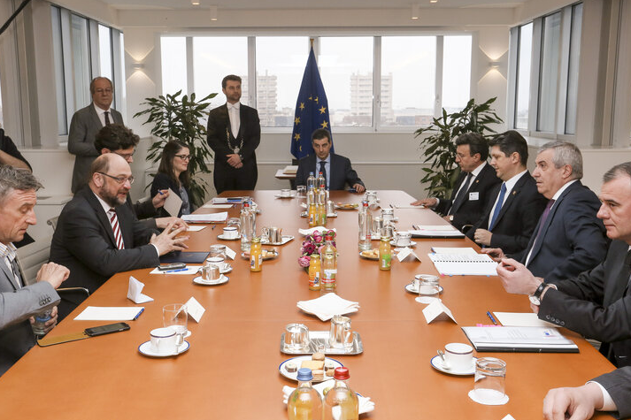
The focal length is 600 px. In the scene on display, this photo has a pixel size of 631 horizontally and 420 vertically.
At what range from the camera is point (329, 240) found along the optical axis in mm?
2959

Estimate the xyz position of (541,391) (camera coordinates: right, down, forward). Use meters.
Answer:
(0.63, 0.51, 1.71)

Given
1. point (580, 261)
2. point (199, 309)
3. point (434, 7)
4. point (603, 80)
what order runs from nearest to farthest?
point (199, 309) → point (580, 261) → point (603, 80) → point (434, 7)

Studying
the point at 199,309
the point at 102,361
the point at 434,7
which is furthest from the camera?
the point at 434,7

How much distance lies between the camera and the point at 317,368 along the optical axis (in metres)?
1.60

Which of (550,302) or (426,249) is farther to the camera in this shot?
(426,249)

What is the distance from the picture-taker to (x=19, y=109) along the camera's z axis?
24.0 feet

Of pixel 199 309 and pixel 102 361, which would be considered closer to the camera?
pixel 102 361

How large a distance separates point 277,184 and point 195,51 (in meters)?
2.73

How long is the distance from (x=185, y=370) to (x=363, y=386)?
0.55 m

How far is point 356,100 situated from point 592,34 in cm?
419

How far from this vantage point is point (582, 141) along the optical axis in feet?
24.4

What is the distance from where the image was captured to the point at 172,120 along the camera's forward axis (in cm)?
850

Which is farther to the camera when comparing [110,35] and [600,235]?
[110,35]

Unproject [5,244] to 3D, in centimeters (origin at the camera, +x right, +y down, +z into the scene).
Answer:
(-129, 14, 249)

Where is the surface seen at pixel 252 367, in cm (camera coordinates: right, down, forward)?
(-19, 49, 186)

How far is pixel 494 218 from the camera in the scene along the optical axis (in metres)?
4.35

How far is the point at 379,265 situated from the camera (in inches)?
124

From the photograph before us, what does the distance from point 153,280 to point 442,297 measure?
4.39ft

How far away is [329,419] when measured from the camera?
151 cm

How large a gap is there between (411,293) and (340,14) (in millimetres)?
7771

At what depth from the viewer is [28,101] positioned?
7.34 m

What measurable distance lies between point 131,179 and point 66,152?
12.8 feet
